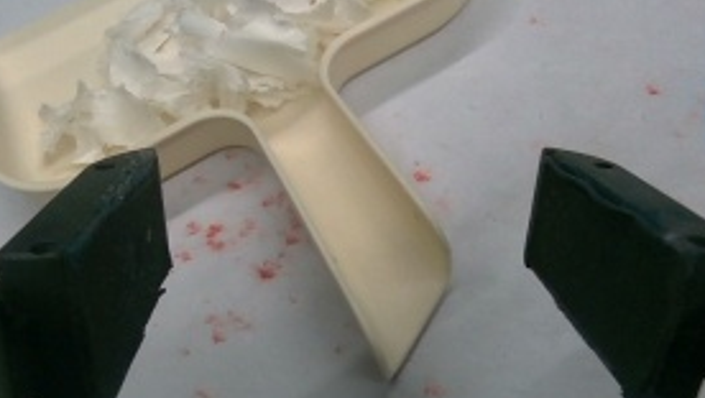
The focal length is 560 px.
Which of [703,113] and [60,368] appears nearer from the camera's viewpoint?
[60,368]

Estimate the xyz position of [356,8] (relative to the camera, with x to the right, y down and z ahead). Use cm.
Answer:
(0.1, -5.8, 17.1)

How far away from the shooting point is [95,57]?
0.659 feet

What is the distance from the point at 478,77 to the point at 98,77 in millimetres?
131

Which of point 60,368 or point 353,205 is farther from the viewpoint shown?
point 353,205

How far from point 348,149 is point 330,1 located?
0.044 metres

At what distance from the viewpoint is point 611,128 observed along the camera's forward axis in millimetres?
158

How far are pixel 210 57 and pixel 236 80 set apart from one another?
15 millimetres

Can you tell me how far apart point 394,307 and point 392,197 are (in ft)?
0.104

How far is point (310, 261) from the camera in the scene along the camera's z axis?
0.497ft

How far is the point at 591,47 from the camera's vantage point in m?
0.172

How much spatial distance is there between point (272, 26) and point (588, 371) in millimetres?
123

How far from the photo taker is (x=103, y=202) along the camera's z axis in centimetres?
8.3

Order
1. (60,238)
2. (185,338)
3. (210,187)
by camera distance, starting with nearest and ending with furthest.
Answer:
(60,238) → (185,338) → (210,187)

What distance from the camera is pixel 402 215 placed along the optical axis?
0.154 meters

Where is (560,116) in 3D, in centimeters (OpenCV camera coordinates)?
(5.9, -2.3, 16.2)

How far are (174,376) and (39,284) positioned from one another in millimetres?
80

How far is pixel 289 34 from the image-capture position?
0.531 ft

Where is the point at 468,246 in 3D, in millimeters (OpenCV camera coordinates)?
(30, 12, 147)

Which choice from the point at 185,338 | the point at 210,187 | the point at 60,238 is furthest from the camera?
the point at 210,187

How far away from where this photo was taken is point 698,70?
163 mm

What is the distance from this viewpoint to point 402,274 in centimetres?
14.6

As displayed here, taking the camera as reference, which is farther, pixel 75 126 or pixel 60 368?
pixel 75 126
